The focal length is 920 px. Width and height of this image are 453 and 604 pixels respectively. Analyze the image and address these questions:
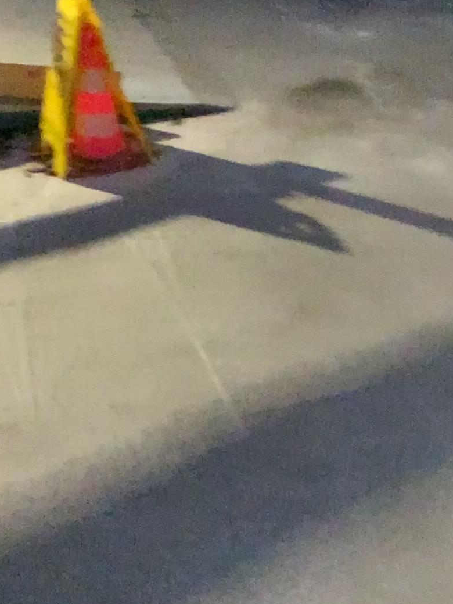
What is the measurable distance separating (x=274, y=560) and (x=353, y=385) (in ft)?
1.93

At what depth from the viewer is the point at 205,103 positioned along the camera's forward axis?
3788 millimetres

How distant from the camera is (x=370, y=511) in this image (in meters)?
1.85

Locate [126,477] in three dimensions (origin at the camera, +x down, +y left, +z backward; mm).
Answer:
(374, 212, -1967)

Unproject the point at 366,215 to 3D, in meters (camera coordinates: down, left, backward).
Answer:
(-0.28, -0.46, -3.00)

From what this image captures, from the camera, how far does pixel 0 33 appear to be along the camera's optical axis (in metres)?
4.19

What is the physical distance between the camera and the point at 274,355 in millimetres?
2330

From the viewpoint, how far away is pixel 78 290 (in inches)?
103

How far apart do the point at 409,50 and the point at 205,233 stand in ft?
7.29

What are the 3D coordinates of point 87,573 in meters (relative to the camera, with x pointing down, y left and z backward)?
(0.51, 0.26, -1.75)

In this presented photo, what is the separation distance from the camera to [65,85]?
125 inches

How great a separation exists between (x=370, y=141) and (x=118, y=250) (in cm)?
124

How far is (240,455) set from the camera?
2.01 m

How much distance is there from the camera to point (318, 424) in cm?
209

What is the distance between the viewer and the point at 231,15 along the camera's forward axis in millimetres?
4978

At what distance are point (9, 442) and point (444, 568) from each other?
0.98 metres
